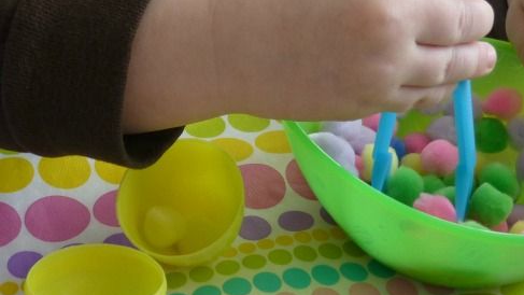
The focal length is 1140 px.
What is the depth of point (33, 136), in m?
0.31
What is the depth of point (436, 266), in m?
0.34
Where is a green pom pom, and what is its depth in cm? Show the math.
Position in the image: (490, 205)
Edges: (471, 197), (509, 213)
Size in pixels = sqrt((509 - 471)^2 + (213 - 197)^2) = 41 px
Real size: about 1.3 cm
Depth = focal length * real size / size in pixels = 1140 * 1.3 / 41 = 36.1 cm
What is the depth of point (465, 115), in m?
0.35
